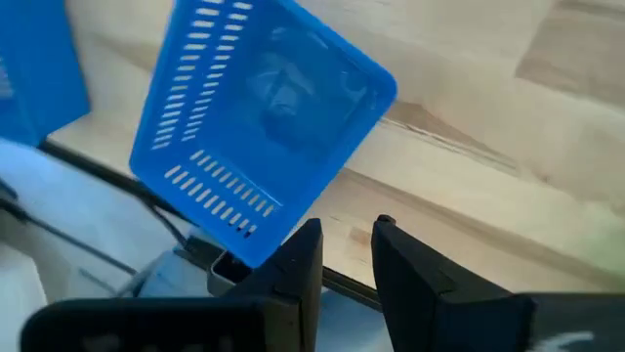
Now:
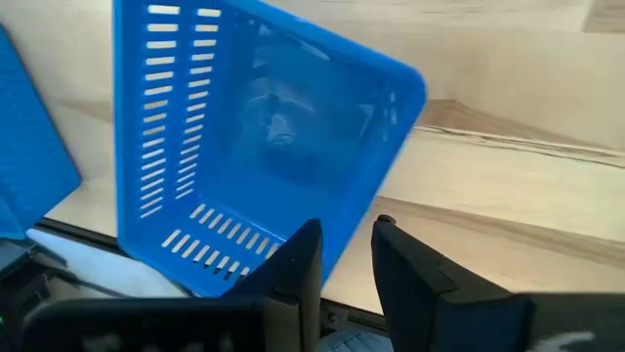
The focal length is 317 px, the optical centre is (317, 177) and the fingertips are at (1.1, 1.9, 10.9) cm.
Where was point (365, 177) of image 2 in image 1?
[338, 153]
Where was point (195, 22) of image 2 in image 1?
[237, 0]
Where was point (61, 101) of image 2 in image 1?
[92, 34]
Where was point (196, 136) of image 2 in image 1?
[211, 91]
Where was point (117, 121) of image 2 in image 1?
[159, 64]
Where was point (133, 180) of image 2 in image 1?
[155, 115]
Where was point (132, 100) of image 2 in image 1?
[174, 50]
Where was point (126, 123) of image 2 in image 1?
[165, 67]
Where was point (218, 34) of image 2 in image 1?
[250, 12]
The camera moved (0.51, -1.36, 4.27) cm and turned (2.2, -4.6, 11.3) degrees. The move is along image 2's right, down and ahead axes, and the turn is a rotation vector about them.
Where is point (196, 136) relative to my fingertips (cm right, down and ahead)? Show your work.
Same point in image 1: (211, 91)
Lens distortion: small
Corrected for the turn = (211, 91) rotated by (-2.2, 4.6, -11.3) degrees = (226, 125)
Shift in x = 226 − 196 = 30 px
Pixels from centre = 226 − 317 = -91 px
Depth = (focal length × move right − pixels from centre × move ahead) ÷ shift = (317 × 0.51 − (-91) × 4.27) ÷ 30 = (161.67 − (-388.57)) ÷ 30 = 550.24 ÷ 30 = 18.3 cm
Right of the camera = (x − centre x) × depth ÷ focal length = (196 − 317) × 18.3 ÷ 317 = -7.0 cm
Down from the camera = (y − centre y) × depth ÷ focal length = (136 − 177) × 18.3 ÷ 317 = -2.4 cm
Offset = (right, down, depth) − fingertips = (-7.0, -2.4, 18.3) − (1.1, 1.9, 10.9) = (-8.1, -4.3, 7.4) cm
Would the fingertips close on that exact spot? no
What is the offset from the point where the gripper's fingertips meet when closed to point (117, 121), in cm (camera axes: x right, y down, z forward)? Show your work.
Same point in image 1: (159, 64)
Lens distortion: small
Corrected for the turn = (159, 64) rotated by (-2.2, 4.6, -11.3) degrees = (174, 110)
Shift in x = 174 − 117 = 57 px
Pixels from centre = 174 − 317 = -143 px
Depth = (focal length × move right − pixels from centre × move ahead) ÷ shift = (317 × 0.51 − (-143) × 4.27) ÷ 57 = (161.67 − (-610.61)) ÷ 57 = 772.28 ÷ 57 = 13.5 cm
Right of the camera = (x − centre x) × depth ÷ focal length = (117 − 317) × 13.5 ÷ 317 = -8.5 cm
Down from the camera = (y − centre y) × depth ÷ focal length = (121 − 177) × 13.5 ÷ 317 = -2.4 cm
Offset = (right, down, depth) − fingertips = (-8.5, -2.4, 13.5) − (1.1, 1.9, 10.9) = (-9.6, -4.3, 2.6) cm
Would the fingertips close on that exact spot? no
